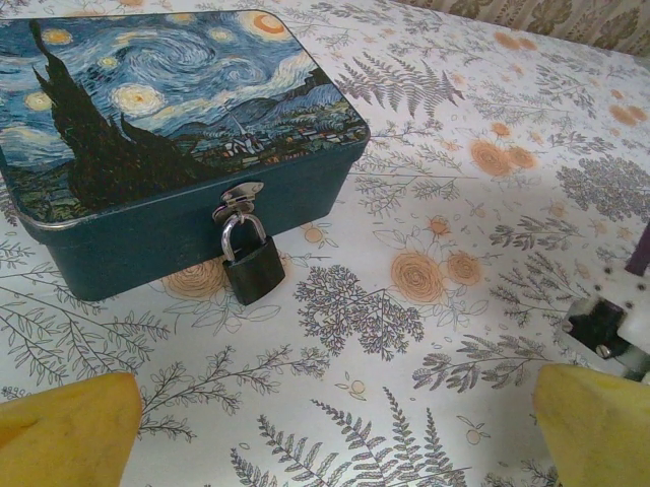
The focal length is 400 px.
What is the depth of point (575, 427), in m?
0.079
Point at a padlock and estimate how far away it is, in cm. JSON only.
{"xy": [254, 269], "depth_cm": 21.8}
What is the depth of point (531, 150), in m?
0.409
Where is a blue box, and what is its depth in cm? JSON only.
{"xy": [136, 117], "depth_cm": 18.5}
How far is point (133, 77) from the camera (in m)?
0.198
